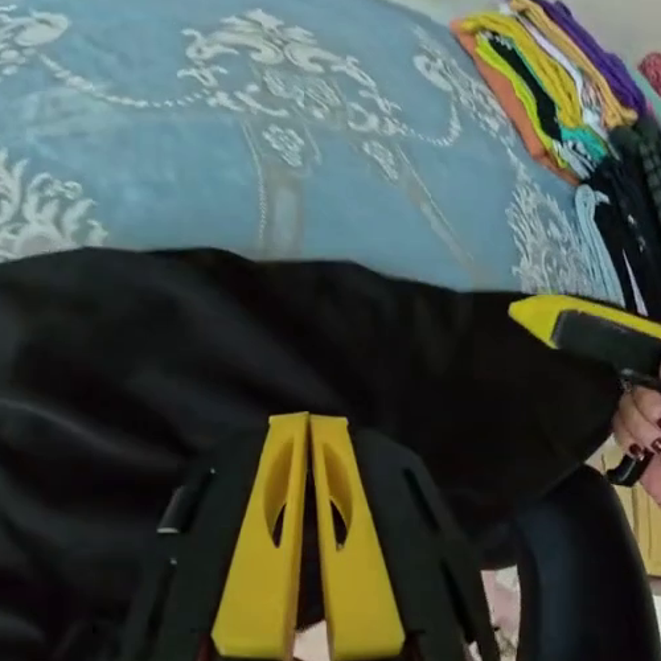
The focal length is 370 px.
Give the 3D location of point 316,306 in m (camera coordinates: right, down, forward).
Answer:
(-0.015, -0.027, 0.412)

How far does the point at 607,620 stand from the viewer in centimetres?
39.0

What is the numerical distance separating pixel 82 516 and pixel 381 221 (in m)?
0.526

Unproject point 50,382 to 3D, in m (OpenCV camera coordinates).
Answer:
(-0.245, 0.031, 0.271)

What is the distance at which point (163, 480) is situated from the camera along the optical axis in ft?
0.937

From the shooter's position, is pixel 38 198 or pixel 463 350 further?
pixel 463 350

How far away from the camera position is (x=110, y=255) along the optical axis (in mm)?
330

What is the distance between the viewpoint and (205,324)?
0.349m

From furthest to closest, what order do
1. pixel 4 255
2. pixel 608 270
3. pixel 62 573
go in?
pixel 608 270 → pixel 4 255 → pixel 62 573

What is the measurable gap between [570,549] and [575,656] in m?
0.193

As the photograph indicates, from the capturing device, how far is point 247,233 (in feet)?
1.484

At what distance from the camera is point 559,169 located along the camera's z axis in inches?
38.19

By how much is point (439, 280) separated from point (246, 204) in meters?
0.298

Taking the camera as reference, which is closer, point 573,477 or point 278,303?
point 278,303

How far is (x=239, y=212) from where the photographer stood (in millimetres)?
460

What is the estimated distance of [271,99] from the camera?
1.863 ft

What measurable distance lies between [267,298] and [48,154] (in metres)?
0.360

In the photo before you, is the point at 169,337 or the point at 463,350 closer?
the point at 169,337

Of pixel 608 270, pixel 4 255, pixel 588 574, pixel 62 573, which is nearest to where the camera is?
pixel 62 573

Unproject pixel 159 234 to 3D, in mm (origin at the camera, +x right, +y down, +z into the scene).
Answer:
(-192, -118, 404)

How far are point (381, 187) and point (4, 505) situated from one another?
2.071 feet

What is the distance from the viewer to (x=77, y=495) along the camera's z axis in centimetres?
24.8

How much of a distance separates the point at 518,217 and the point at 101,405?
2.748 ft
